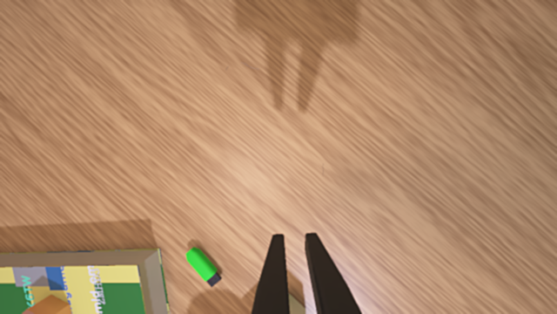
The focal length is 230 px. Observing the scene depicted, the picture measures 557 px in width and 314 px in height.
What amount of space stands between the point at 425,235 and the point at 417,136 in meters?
0.087

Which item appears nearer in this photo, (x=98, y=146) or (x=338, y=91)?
(x=338, y=91)

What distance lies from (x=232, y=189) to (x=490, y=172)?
0.731ft

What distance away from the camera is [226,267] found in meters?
0.237

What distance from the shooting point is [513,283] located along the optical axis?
0.198 metres

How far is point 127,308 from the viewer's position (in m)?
0.222

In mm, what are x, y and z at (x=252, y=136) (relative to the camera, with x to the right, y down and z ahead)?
(-24, -19, 219)

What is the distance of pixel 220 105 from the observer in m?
0.220

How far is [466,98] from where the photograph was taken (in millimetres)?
189

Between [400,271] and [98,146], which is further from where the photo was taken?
[98,146]

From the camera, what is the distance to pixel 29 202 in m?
0.266

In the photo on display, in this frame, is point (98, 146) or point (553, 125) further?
point (98, 146)

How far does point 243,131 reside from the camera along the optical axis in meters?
0.220

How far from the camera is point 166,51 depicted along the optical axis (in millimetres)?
223

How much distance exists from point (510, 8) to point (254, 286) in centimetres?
32.1

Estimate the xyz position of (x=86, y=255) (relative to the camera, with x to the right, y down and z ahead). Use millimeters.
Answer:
(-206, 106, 250)

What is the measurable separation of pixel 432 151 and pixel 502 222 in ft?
0.271
